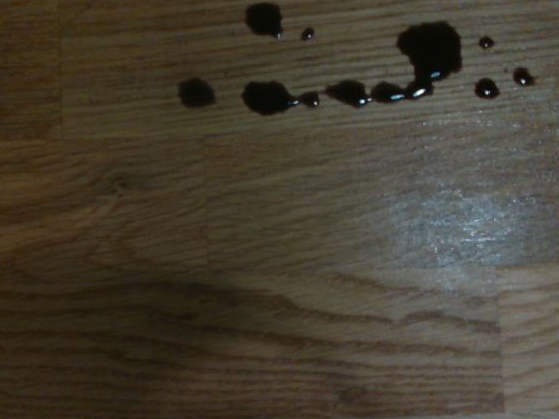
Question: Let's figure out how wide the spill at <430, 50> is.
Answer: 19 millimetres

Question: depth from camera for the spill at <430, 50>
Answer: 208 millimetres

